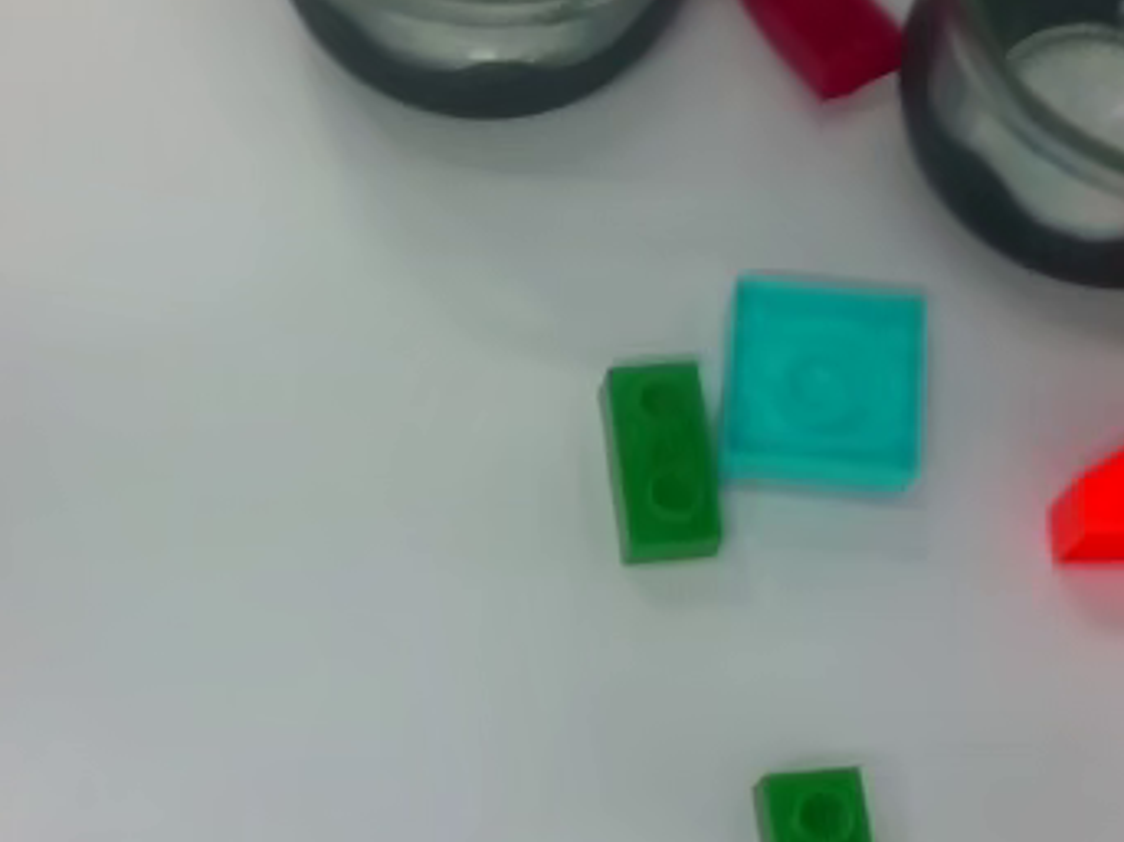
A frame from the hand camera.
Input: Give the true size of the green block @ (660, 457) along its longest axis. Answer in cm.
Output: 3.4 cm
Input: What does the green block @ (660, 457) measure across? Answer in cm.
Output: 1.7 cm
